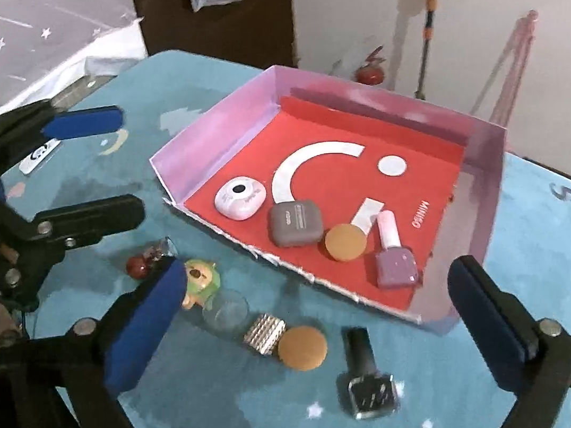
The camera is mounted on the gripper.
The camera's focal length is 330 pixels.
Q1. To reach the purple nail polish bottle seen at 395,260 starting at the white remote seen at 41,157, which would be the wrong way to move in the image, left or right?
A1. Left.

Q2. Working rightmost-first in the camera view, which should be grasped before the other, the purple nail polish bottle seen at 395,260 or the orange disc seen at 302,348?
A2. The purple nail polish bottle.

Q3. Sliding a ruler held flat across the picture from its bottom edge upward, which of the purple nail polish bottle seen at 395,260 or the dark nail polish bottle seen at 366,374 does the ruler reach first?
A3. The dark nail polish bottle.

